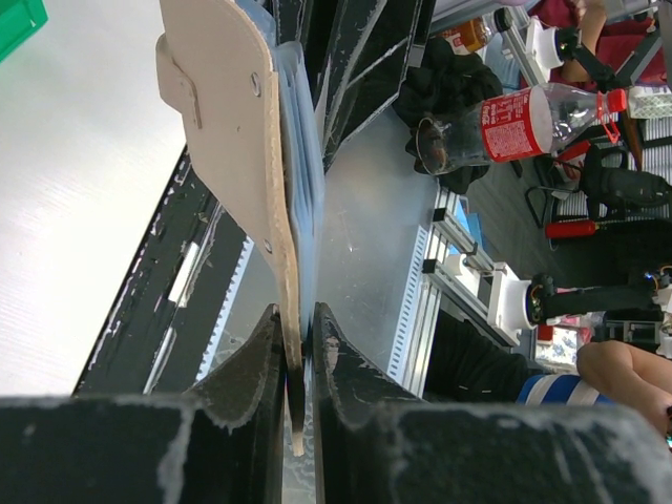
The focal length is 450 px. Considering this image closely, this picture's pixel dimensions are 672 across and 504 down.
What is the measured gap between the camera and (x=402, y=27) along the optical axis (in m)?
0.181

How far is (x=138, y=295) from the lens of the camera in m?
0.444

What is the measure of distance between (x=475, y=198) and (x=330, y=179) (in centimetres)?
260.7

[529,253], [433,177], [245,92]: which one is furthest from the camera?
[529,253]

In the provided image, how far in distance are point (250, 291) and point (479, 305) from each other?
2.043 feet

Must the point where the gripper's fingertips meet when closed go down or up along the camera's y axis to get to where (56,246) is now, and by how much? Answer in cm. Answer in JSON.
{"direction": "up", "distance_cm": 2.4}

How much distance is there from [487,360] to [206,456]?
115.0cm

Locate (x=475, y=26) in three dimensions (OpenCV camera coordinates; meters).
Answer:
(0.256, -0.418, 0.859)

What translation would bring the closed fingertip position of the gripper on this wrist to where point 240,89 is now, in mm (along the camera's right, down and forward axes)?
(-12, -60, -35)

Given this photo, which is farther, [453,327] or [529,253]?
[529,253]

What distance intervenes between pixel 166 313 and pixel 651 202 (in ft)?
13.872

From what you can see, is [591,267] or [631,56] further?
[591,267]

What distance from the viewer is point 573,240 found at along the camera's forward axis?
4.401 metres

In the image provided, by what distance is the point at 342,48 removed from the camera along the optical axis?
0.149 meters

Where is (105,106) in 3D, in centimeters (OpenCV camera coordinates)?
(-22.8, -14.4, 43.2)

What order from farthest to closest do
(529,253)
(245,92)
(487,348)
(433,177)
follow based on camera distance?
1. (529,253)
2. (487,348)
3. (433,177)
4. (245,92)

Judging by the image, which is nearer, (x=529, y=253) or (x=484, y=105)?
(x=484, y=105)

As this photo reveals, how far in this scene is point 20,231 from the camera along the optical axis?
36.9 cm

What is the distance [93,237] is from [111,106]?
134 millimetres

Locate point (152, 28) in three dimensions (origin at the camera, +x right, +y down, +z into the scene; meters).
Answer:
(-0.199, -0.242, 0.476)

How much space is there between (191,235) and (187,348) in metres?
0.123

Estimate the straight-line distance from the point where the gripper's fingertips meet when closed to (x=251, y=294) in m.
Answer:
0.416

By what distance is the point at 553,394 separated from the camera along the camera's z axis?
0.929 metres

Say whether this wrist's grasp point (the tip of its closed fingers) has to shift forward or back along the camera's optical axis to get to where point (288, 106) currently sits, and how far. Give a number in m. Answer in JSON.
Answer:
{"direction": "back", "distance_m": 0.044}

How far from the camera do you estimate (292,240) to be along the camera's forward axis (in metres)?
0.107

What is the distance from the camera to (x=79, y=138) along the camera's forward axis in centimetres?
41.0

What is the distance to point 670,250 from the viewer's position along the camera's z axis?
4123mm
